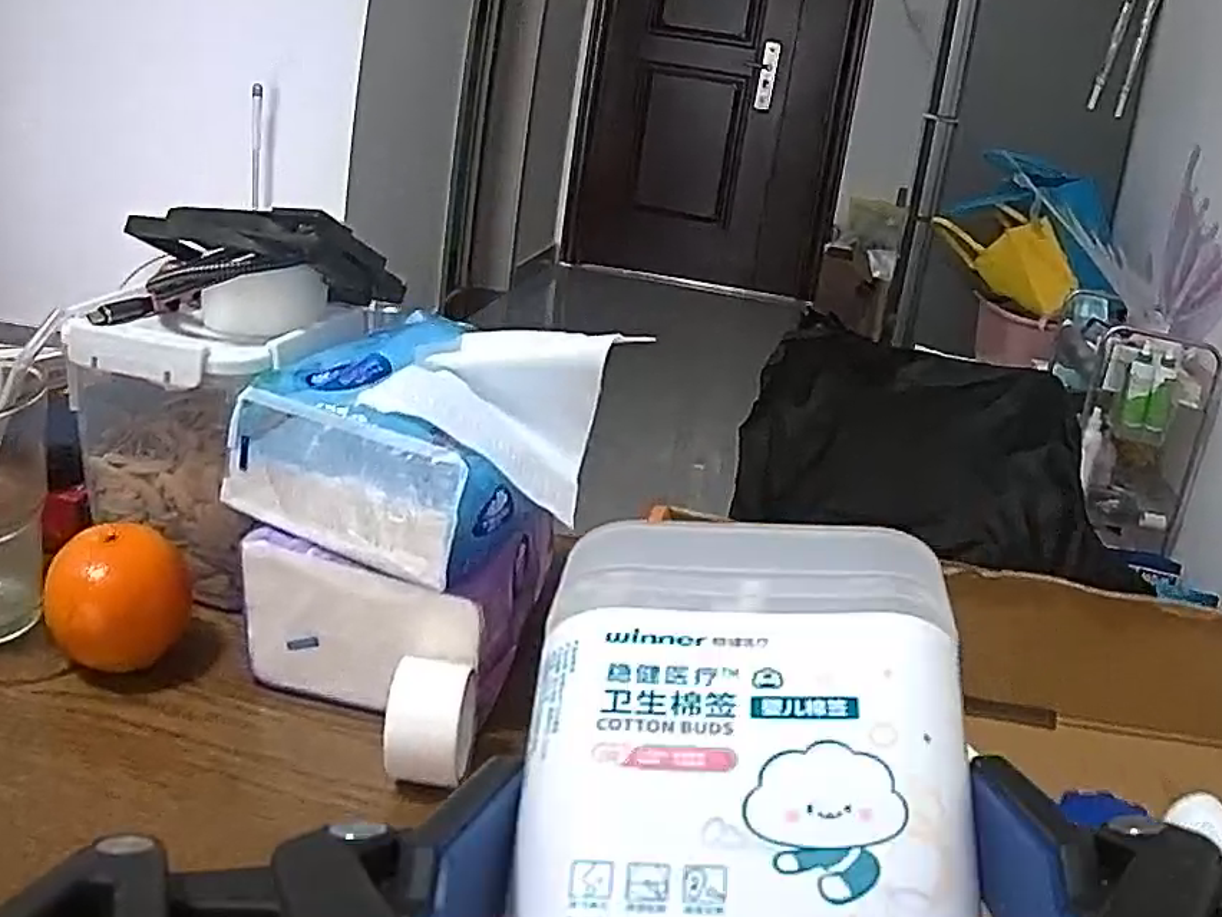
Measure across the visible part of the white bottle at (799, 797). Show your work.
Physical size ≈ 5.5 cm
Opposite edges: (523, 798), (969, 797)
Apparent size = √((969 - 523)² + (798 - 797)²) = 446 px
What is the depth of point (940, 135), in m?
2.80
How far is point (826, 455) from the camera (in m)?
1.52
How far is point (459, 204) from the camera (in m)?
3.43
